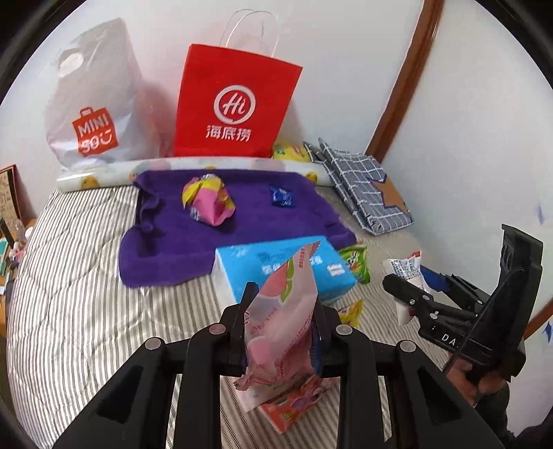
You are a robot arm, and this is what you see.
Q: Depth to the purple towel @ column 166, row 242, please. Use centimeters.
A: 26.8 cm.
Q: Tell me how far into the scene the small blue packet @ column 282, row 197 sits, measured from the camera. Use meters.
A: 0.409 m.
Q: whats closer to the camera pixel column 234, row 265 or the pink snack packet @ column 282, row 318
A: The pink snack packet @ column 282, row 318.
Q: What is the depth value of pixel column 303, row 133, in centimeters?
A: 61.0 cm.
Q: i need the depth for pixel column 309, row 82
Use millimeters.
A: 487 mm.
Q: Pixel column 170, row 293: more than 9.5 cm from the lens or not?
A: Yes.
